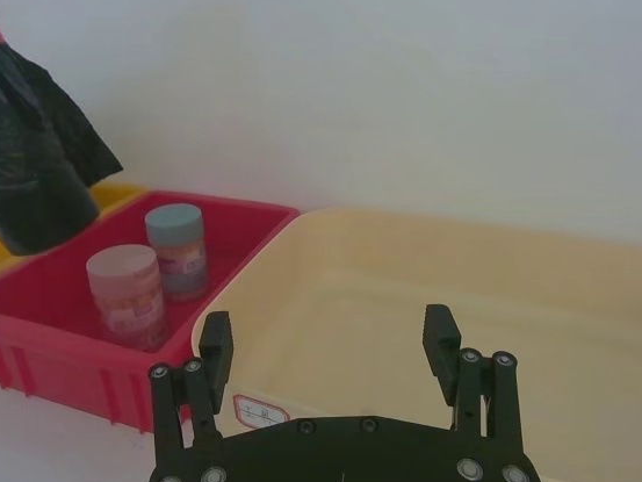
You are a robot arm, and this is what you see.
[request] Of the spot at 592,282 and the spot at 506,451, which has the smaller depth?
[reply] The spot at 506,451
[request] How far apart are the spot at 567,187 and the spot at 237,408 in real space, point to point? A rough figure will do. Write numbers in words.
[reply] Thirty-one centimetres
[request] I want to know how far the spot at 237,408 is from the camera. A rough figure will do. Write numbers in words.
[reply] Twenty-five centimetres
[request] Is the spot at 500,244 less than 27 centimetres out from the lens? (yes/no)
[reply] No
[request] Is the spot at 24,454 more in the foreground than the spot at 567,187? (yes/no)
[reply] Yes
[request] From where this photo was taken, how far away is the spot at 639,43? A rough figure will do. Write numbers in words.
[reply] Thirty-two centimetres
